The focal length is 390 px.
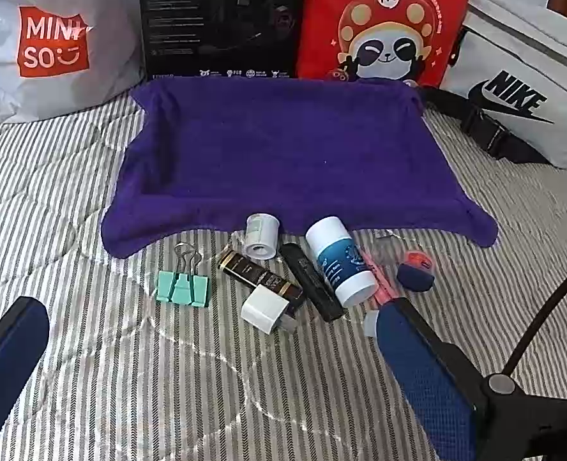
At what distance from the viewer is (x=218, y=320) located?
1.031 ft

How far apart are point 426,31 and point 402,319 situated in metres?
0.501

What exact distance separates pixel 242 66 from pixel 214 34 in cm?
6.1

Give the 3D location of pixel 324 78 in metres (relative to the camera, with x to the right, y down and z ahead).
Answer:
(0.062, -0.206, 0.511)

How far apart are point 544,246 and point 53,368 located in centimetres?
53.6

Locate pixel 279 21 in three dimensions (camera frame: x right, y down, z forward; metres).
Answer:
(0.003, -0.266, 0.453)

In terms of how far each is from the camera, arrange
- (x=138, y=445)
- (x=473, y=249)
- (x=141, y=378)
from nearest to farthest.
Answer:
(x=138, y=445)
(x=141, y=378)
(x=473, y=249)

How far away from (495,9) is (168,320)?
1.871 feet

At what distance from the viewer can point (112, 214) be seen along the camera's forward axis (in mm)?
326

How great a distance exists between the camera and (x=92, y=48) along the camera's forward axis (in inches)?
14.35

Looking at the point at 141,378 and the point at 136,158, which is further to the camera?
the point at 136,158

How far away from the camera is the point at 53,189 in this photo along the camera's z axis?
367 mm

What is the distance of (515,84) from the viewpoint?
47.6 cm

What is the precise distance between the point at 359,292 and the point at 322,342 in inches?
1.97

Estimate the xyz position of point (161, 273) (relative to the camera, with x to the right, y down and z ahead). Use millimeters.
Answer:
(-101, 37, 316)

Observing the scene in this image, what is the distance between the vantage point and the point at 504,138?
1.575 feet

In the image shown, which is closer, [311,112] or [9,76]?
[9,76]

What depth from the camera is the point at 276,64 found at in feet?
1.652

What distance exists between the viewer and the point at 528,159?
1.667 feet

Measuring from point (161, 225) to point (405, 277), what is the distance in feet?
0.746

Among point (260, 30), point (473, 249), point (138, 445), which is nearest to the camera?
point (138, 445)

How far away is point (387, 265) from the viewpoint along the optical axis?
14.57 inches

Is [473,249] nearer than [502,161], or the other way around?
[473,249]
